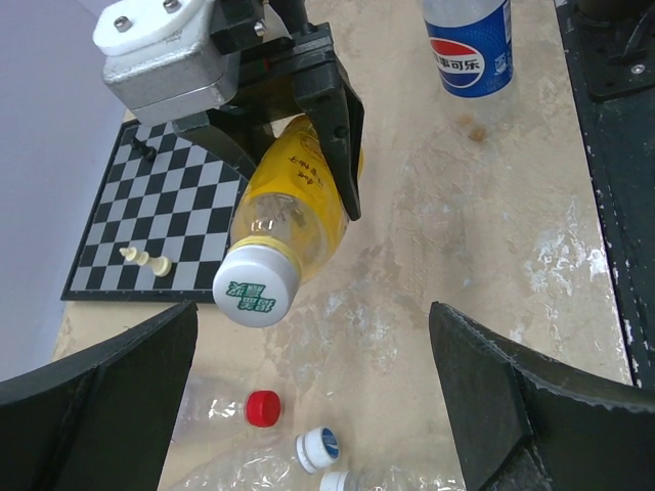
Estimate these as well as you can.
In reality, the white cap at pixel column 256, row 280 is 29 millimetres wide.
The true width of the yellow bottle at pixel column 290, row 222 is 54 millimetres.
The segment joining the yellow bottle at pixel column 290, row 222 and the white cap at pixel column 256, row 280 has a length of 39 millimetres.
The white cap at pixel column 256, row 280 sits 145 millimetres from the camera.
